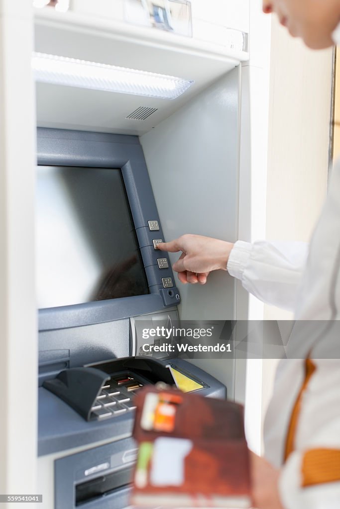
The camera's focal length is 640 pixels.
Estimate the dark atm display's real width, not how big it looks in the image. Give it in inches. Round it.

roughly 10 in

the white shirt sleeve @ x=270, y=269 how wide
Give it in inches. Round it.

roughly 5 in

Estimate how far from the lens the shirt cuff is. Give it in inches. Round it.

roughly 44 in

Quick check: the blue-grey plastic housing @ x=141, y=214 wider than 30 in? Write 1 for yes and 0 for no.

0

